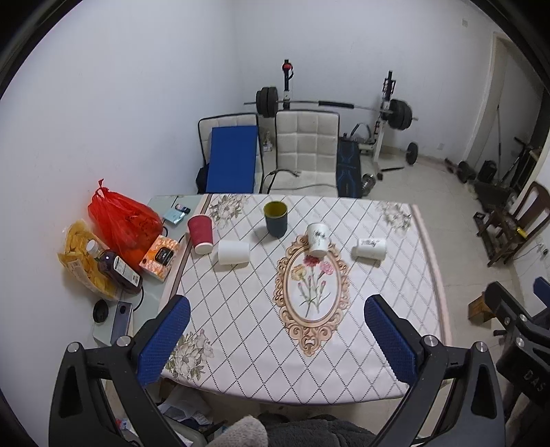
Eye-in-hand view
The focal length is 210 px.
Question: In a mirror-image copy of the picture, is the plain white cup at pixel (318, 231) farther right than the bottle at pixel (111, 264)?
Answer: no

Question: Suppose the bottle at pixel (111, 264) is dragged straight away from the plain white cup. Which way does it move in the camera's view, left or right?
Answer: left

